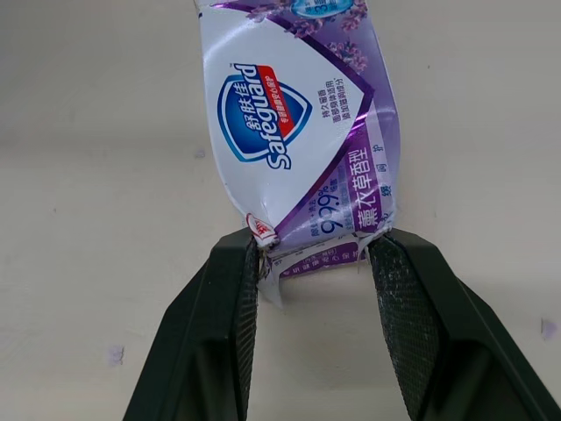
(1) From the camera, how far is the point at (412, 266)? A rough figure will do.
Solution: 7 centimeters
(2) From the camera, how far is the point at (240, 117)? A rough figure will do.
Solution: 10 centimeters
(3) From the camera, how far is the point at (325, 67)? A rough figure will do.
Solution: 10 centimeters
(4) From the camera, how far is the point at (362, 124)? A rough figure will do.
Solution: 10 centimeters
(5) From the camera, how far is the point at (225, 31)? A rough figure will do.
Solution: 11 centimeters
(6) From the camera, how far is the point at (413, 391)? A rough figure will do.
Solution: 7 centimeters
